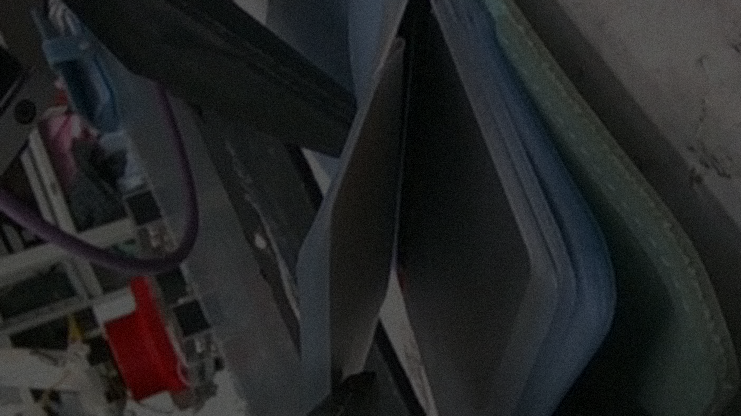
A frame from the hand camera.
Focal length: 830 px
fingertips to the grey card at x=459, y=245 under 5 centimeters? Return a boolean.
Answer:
True
